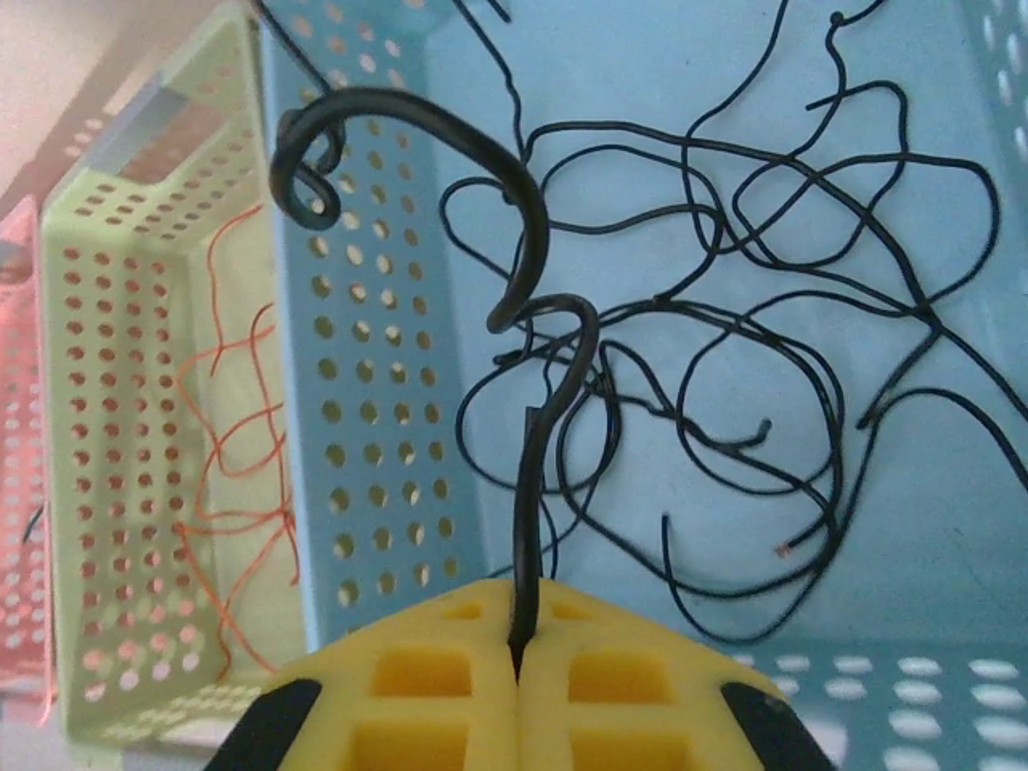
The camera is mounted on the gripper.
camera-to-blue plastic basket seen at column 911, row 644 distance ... 7 inches.
